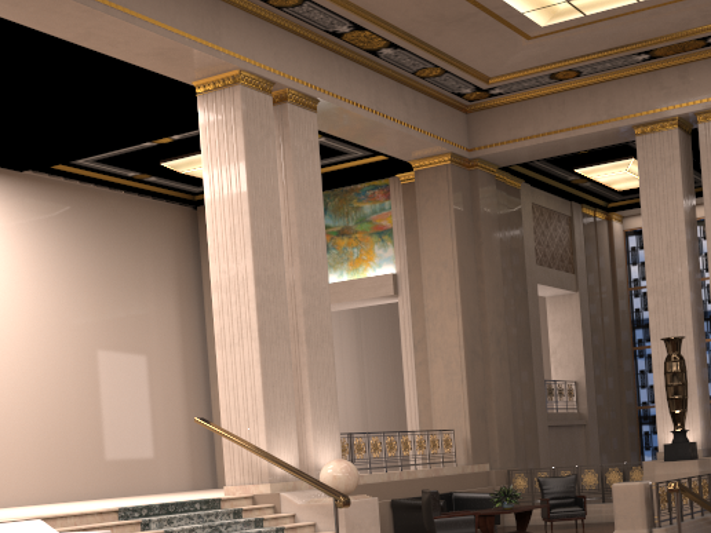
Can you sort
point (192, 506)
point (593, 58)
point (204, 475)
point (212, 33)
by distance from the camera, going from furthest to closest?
1. point (204, 475)
2. point (593, 58)
3. point (212, 33)
4. point (192, 506)

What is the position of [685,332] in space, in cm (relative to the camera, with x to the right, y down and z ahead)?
(523, 103, 1911)

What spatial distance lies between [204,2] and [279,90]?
185cm

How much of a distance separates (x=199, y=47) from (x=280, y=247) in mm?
2694

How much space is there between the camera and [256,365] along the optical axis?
50.9 feet

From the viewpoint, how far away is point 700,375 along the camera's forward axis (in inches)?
755

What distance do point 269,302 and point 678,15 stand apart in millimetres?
7300

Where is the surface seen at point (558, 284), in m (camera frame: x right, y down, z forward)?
(4.08, 0.36, 24.44)

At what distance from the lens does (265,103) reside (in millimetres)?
16484

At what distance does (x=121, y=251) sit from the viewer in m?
22.1

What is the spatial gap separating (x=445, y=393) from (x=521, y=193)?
15.6ft

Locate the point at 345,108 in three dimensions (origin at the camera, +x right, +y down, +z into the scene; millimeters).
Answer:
(-136, -2226, 17987)

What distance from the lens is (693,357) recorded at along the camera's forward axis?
1899 centimetres

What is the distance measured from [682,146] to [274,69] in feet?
23.0

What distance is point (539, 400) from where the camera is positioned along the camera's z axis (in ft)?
74.8

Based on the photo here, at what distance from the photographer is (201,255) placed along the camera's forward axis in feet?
77.3

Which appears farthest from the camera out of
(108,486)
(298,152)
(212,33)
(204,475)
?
(204,475)

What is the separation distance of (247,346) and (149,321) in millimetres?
7123

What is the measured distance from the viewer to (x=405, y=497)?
58.9ft

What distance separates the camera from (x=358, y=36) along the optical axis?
1774 cm

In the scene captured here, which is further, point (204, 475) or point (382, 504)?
point (204, 475)

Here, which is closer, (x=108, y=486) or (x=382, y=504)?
(x=382, y=504)
